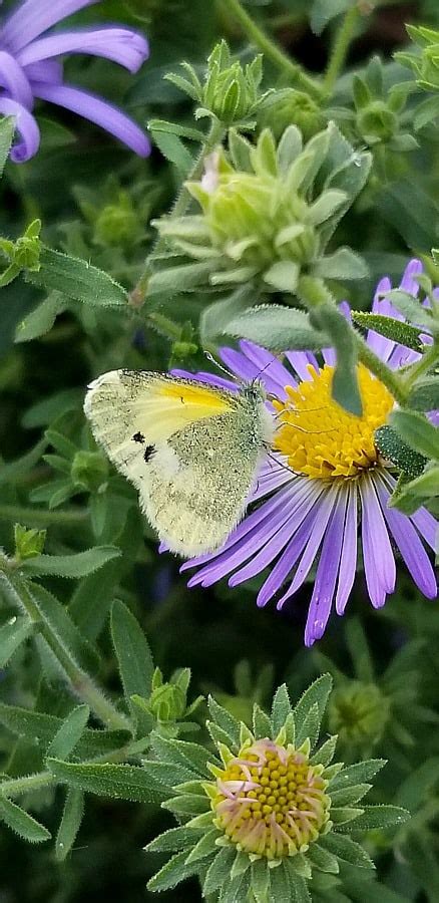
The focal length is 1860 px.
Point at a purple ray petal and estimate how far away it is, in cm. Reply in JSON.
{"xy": [327, 573], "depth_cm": 14.0}
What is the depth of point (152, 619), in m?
0.178
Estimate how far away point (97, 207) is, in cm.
17.2
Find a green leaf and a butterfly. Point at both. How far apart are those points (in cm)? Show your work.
Green leaf: pixel (131, 656), depth ≈ 14.4 cm
Butterfly: pixel (182, 450), depth ≈ 14.4 cm
Gap in the image plane ≈ 1.6 cm
Depth gap = 14.4 − 14.4 = 0.0 cm
Straight-line distance = √(gap in the image plane² + depth gap²) = √(1.6² + 0.0²) = 1.6 cm
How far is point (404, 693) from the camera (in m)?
0.162
